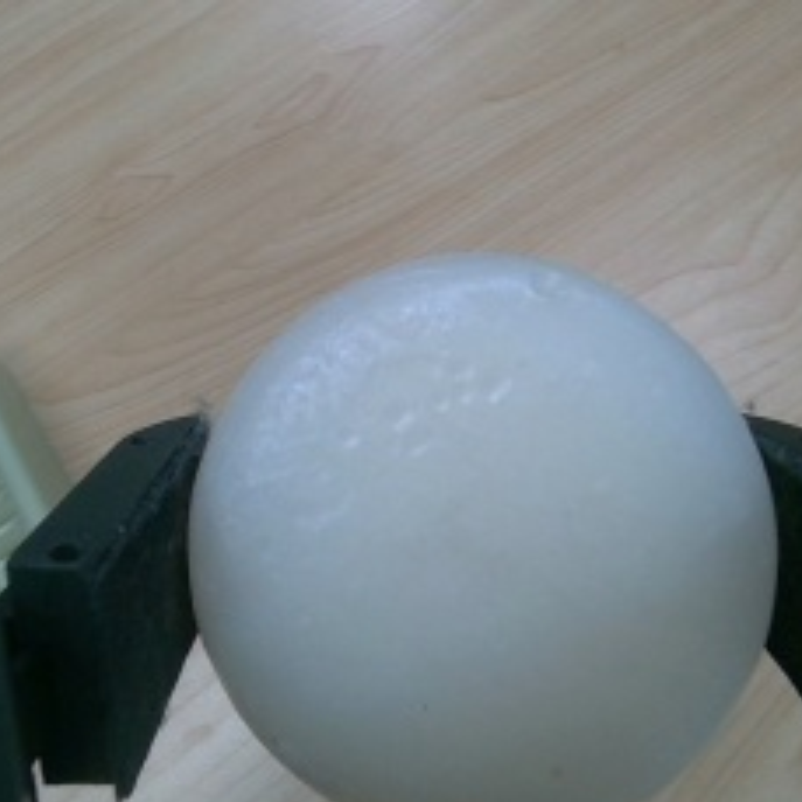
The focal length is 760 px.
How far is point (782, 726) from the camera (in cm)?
21.1
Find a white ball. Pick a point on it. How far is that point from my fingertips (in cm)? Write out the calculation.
Where the fingertips would meet: pixel (450, 471), depth ≈ 11.4 cm
White ball: pixel (485, 534), depth ≈ 7.3 cm
Forward = object depth − fingertip depth = 7.3 − 11.4 = -4.1 cm
Right of the fingertips ≈ 0.0 cm
Down from the fingertips ≈ 0.3 cm
Distance = √(forward² + right² + down²) = √((-4.1)² + 0.0² + 0.3²) = 4.1 cm
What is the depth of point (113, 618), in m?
0.069
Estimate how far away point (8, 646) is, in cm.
6.5
